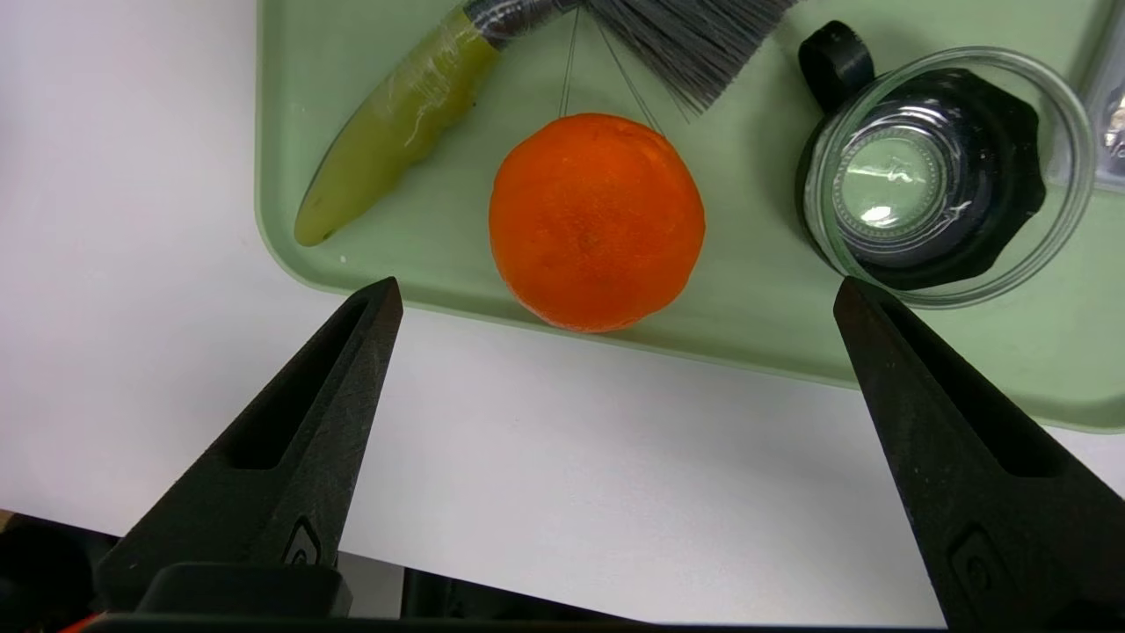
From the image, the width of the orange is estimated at 7 centimetres.
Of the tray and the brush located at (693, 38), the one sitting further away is the tray.
